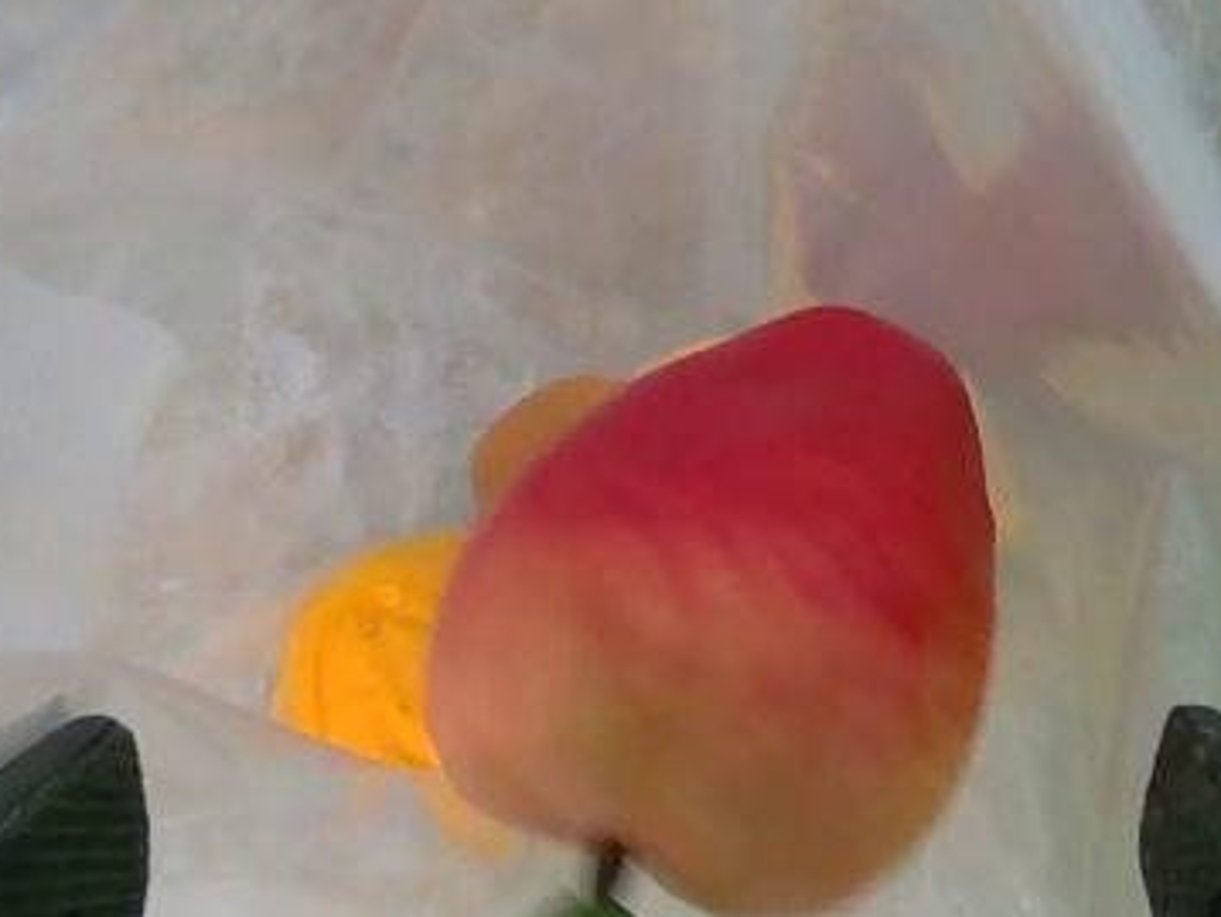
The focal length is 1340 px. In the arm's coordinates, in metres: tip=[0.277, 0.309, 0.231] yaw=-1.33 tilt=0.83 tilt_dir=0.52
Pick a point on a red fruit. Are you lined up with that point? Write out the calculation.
Red fruit: at (714, 608)
Where the gripper would land if it went straight down: (761, 779)
Error right in the image ~ -0.003 m
Error up in the image ~ 0.016 m
Image right, in the arm's axes = (cos(yaw), sin(yaw)) = (cos(-1.33), sin(-1.33)) = (0.238, -0.971)
Image up, in the arm's axes = (-sin(yaw), cos(yaw)) = (0.971, 0.238)
Move = error right * image right + error up * image up = -0.003 * (0.238, -0.971) + 0.016 * (0.971, 0.238) = (0.015, 0.007) m
Target = tip + move = (0.277, 0.309) + (0.015, 0.007) = (0.292, 0.316) m
Distance to move = sqrt(0.015**2 + 0.007**2) = 0.017 m
Lined up (within 0.02 m)? 0.017 < 0.02, so yes
